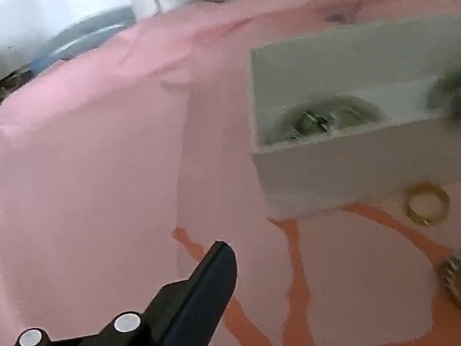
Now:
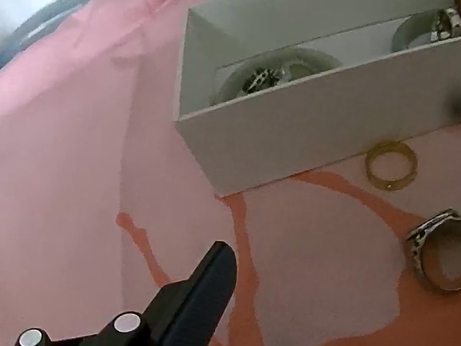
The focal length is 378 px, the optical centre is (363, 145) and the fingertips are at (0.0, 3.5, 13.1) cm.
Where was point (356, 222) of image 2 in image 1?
[397, 250]
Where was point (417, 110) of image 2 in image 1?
[450, 159]
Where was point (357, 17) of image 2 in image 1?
[398, 71]
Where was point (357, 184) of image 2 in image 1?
[398, 219]
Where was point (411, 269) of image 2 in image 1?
[444, 290]
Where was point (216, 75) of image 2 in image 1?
[269, 111]
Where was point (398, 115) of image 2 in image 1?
[434, 161]
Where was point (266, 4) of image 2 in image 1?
[320, 55]
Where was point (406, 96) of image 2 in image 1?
[444, 147]
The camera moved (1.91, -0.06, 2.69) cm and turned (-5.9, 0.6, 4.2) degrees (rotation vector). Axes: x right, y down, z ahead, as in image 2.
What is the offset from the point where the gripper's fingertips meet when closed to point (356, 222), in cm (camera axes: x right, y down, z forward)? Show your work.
Match in image 1: (397, 250)
Lens distortion: small
Without the rotation = (397, 250) rotated by (5.9, -0.6, -4.2) degrees = (398, 207)
Disparity in x = 398 - 356 = 42 px
Pixels from centre = 398 - 363 = 35 px
Depth = (focal length * move right - pixels from centre * move ahead) / disparity = (378 * 1.91 - 35 * 2.69) / 42 = (721.98 - 94.15) / 42 = 627.83 / 42 = 14.9 cm
Right of the camera = (x - centre x) * depth / focal length = (356 - 363) * 14.9 / 378 = -0.3 cm
Down from the camera = (y - centre y) * depth / focal length = (222 - 145) * 14.9 / 378 = 3.0 cm
From the fingertips = (right, down, depth) - fingertips = (-0.3, 3.0, 14.9) - (0.0, 3.5, 13.1) = (-0.3, -0.5, 1.8) cm
Would closing now pinch that exact spot? no
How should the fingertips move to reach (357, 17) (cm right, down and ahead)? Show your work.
Match in image 1: (398, 71)
Lens distortion: small
Without the rotation = (398, 71) rotated by (5.9, -0.6, -4.2) degrees = (388, 27)
Disparity in x = 388 - 357 = 31 px
Pixels from centre = 388 - 363 = 25 px
Depth = (focal length * move right - pixels from centre * move ahead) / disparity = (378 * 1.91 - 25 * 2.69) / 31 = (721.98 - 67.25) / 31 = 654.73 / 31 = 21.1 cm
Right of the camera ≈ -0.4 cm
Down from the camera ≈ -7.4 cm
From the fingertips = (right, down, depth) - fingertips = (-0.4, -7.4, 21.1) - (0.0, 3.5, 13.1) = (-0.4, -10.9, 8.0) cm
Would closing now pinch that exact spot? no
